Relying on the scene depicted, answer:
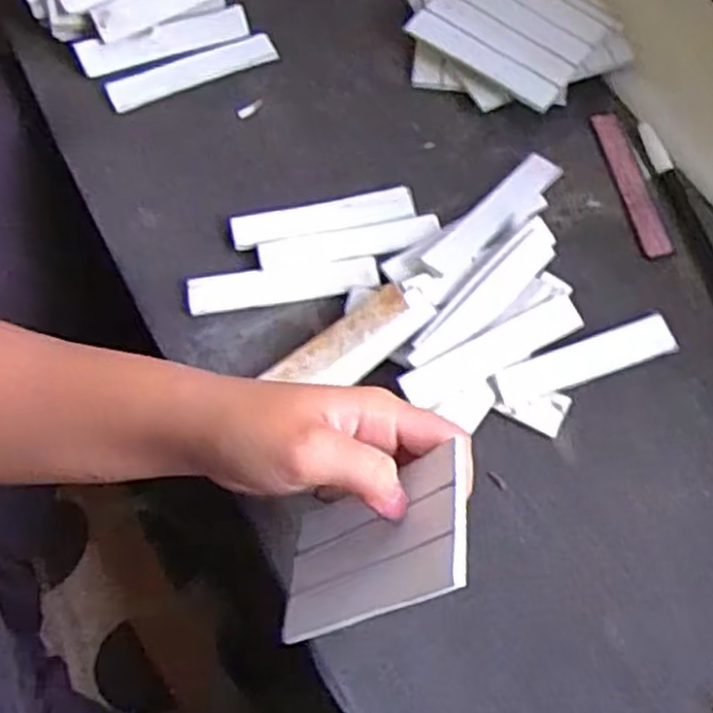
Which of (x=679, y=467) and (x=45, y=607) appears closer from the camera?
(x=679, y=467)

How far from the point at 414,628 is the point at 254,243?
0.748 ft

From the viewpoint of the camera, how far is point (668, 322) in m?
0.433

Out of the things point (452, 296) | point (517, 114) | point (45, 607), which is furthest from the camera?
point (45, 607)

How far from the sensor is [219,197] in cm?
47.3

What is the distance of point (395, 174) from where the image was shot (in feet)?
1.539

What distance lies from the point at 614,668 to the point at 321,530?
161mm

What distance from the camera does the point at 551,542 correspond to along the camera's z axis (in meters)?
0.402

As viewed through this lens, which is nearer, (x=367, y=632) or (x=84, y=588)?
(x=367, y=632)

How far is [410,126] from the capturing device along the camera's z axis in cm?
48.5

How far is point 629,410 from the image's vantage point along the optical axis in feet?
1.368

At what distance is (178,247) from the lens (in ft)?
1.523

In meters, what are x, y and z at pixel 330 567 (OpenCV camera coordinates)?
(-0.010, 0.092, 0.347)

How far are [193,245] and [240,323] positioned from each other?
61mm

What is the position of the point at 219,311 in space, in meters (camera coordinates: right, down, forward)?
(-0.077, -0.026, 0.444)

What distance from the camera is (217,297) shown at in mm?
445

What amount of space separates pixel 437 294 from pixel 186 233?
157 millimetres

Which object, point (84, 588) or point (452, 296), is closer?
point (452, 296)

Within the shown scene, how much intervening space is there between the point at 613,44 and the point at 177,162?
0.291 m

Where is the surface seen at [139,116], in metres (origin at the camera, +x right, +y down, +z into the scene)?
(-0.137, -0.154, 0.495)

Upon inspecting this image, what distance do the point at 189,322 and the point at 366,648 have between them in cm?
19.7

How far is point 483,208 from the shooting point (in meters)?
0.451

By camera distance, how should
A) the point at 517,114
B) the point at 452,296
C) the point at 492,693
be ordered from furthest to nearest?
the point at 517,114
the point at 452,296
the point at 492,693
